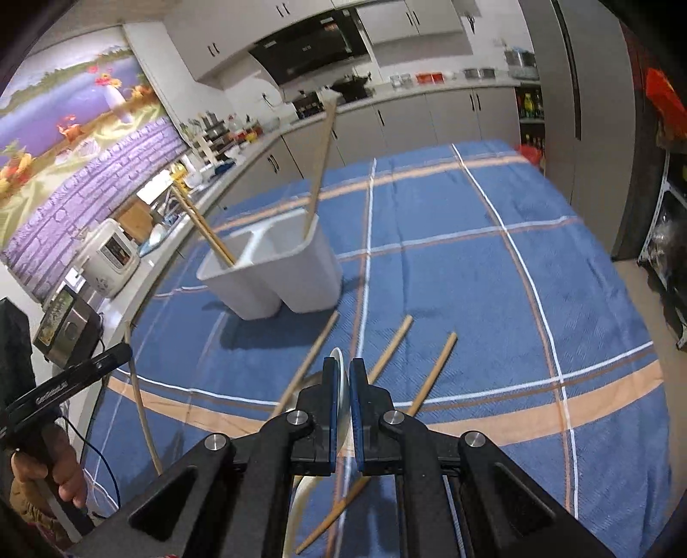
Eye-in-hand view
**Question:** What's the difference between how far the spot at pixel column 354, row 120 is and how far the spot at pixel column 270, row 435 is from the camera? Answer in a sentence.
**Answer:** Along the optical axis, the spot at pixel column 354, row 120 lies beyond the spot at pixel column 270, row 435 by 1.629 meters.

**Question:** What's the difference between how far the spot at pixel column 311, row 124 is and how far the spot at pixel column 309, row 325 is from the camera? Answer in a sentence.
**Answer:** Along the optical axis, the spot at pixel column 311, row 124 lies beyond the spot at pixel column 309, row 325 by 1.453 meters.

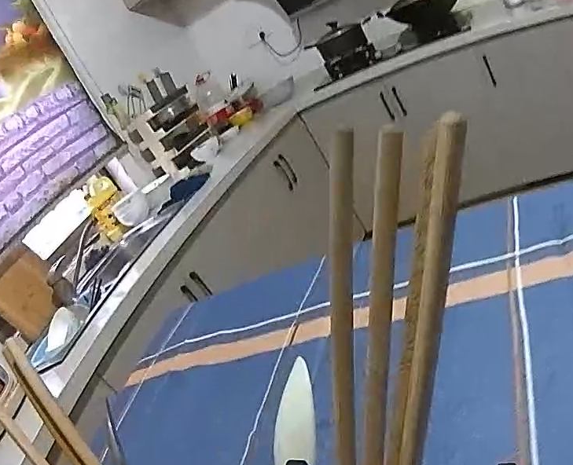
**Question:** What's the difference between how far the spot at pixel column 268, row 89 is and how far the spot at pixel column 543, row 160 is from the camera? Answer in a sentence.
**Answer:** Along the optical axis, the spot at pixel column 268, row 89 lies beyond the spot at pixel column 543, row 160 by 0.677 meters.

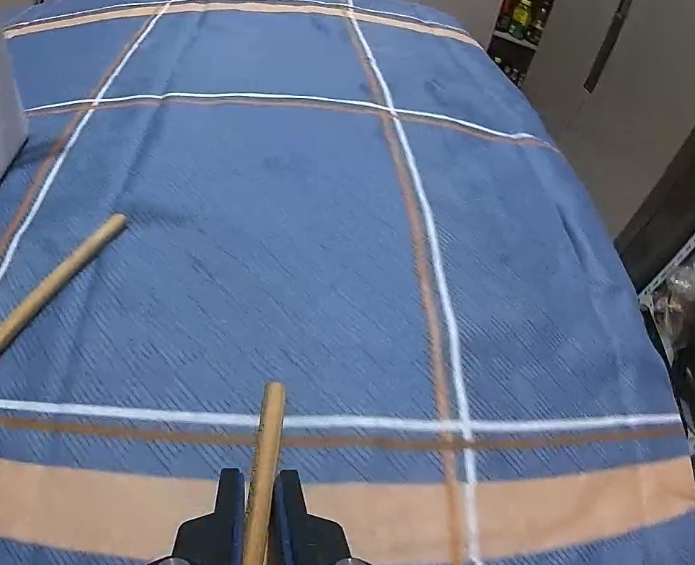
**Question:** What's the difference between how far the spot at pixel column 421, row 116 is and how far the spot at pixel column 452, row 359 is from the camera? Answer in a sentence.
**Answer:** Along the optical axis, the spot at pixel column 421, row 116 lies beyond the spot at pixel column 452, row 359 by 0.110 meters.

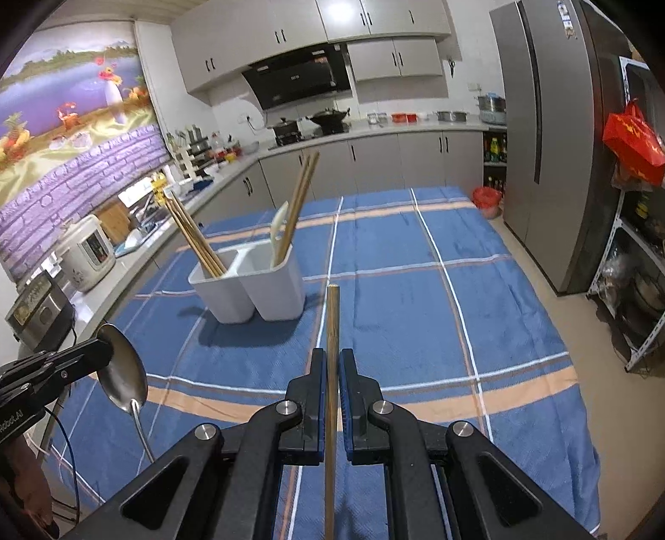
**Question:** What's the difference between how far the spot at pixel column 539, row 242 is and how far the spot at pixel column 233, row 237 is from the camera? Answer in a sentence.
**Answer:** Along the optical axis, the spot at pixel column 539, row 242 lies beyond the spot at pixel column 233, row 237 by 0.657 meters.

